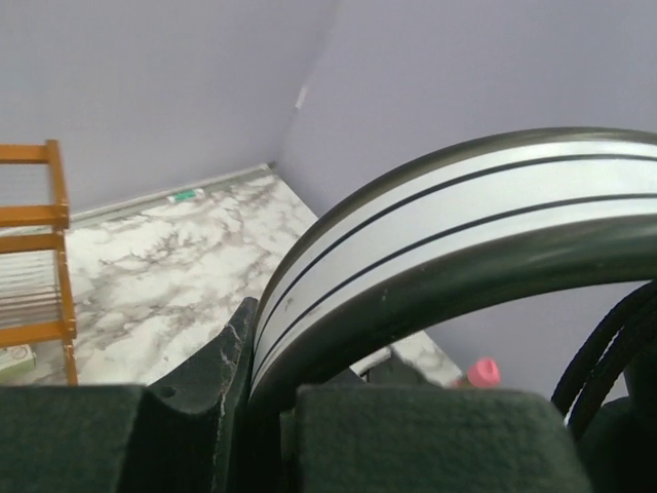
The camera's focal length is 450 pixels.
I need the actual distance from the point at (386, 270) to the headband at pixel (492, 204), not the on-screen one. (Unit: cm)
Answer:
around 1.9 centimetres
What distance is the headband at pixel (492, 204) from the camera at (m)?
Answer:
around 0.072 metres
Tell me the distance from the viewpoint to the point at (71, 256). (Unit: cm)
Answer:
around 68.7 centimetres
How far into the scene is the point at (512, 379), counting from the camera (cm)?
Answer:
around 85.1 centimetres
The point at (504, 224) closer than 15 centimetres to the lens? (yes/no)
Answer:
yes
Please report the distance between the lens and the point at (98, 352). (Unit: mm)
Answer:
around 606 millimetres
